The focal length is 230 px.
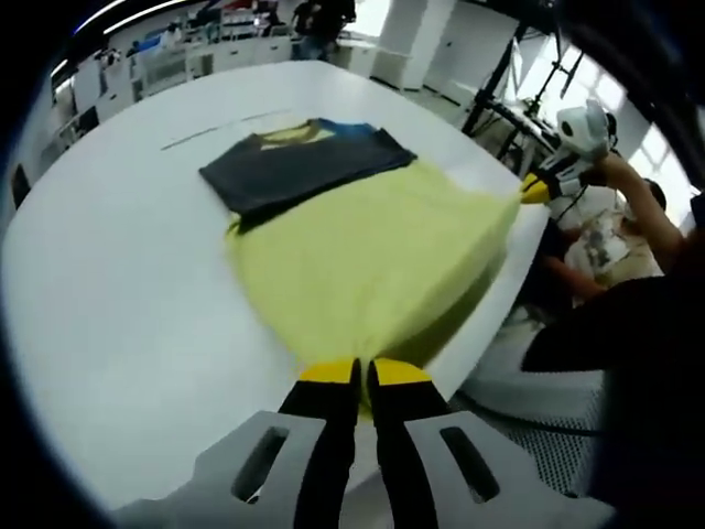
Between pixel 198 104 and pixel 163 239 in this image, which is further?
pixel 198 104

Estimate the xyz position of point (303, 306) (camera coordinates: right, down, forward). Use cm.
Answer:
(-5.0, 4.1, 19.0)

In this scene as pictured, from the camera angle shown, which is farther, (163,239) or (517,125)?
(517,125)

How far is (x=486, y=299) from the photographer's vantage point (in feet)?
0.87

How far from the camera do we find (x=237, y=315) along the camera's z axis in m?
0.19

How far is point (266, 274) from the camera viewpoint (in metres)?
0.20

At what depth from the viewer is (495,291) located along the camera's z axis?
0.28 m

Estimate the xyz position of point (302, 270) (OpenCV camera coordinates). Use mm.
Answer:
(-55, 11, 209)

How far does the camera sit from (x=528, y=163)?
1444 millimetres

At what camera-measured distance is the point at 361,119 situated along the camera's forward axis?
45.6 cm

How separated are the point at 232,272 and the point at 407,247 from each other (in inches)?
7.00

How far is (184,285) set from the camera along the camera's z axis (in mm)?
183

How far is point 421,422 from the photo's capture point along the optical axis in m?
0.06

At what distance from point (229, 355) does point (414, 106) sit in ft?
2.55

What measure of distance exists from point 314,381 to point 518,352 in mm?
262

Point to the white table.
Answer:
(122, 299)

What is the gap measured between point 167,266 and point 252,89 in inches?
22.59

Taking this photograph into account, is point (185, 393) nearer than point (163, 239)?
Yes
